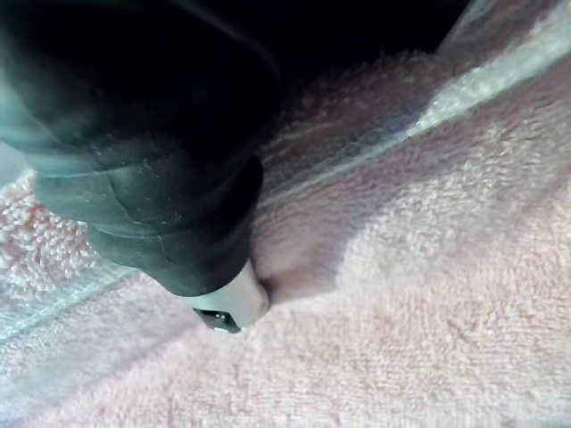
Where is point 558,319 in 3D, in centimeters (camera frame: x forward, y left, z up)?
(11.1, -11.8, -4.0)

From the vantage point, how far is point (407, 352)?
0.120 meters

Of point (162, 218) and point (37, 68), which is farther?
point (162, 218)

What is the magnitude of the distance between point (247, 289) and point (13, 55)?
0.274 ft

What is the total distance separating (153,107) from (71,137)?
1.4cm

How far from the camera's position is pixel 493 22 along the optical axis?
69mm

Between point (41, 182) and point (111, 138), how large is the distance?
2.5cm

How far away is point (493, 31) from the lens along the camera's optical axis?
70mm

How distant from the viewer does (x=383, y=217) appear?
91 millimetres

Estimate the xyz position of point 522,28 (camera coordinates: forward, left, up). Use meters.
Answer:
(0.071, -0.067, 0.054)

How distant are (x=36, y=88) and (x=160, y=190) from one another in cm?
2.4

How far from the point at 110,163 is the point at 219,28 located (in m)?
0.032

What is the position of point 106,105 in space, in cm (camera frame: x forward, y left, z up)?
(4.3, 2.7, 1.9)

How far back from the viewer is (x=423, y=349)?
11.9 centimetres

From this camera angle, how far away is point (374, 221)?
93mm

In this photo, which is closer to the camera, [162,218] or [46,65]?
[46,65]

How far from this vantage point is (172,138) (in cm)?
5.1

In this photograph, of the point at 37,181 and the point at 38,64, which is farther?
the point at 37,181

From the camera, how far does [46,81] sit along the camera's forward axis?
3.9 centimetres

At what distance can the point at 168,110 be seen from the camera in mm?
49

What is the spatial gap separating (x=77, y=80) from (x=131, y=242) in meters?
0.037
